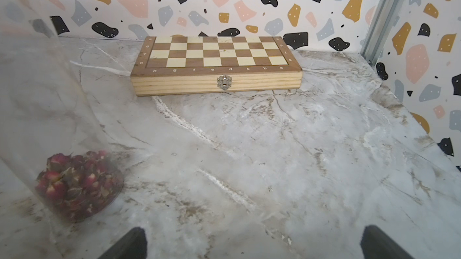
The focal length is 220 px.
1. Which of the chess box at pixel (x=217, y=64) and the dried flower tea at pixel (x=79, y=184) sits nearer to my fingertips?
The dried flower tea is nearest.
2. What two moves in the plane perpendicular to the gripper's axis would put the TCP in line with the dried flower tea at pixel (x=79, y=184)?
The gripper should go 132 mm to the left and 31 mm down.
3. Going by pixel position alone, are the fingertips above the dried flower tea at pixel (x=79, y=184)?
No.
